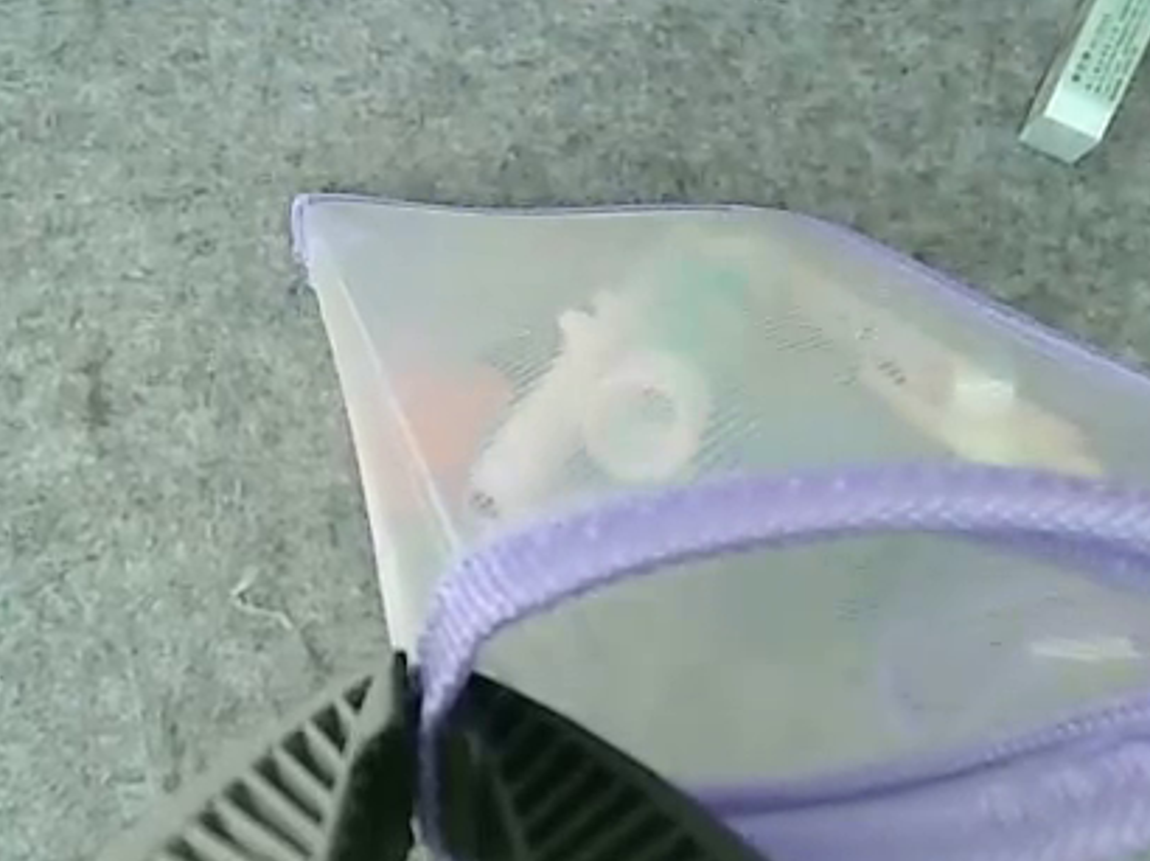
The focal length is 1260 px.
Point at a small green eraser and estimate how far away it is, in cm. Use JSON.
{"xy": [1084, 91], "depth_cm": 32.2}
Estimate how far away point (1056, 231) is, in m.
0.33
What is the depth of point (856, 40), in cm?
33.1
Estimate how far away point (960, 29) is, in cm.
33.3
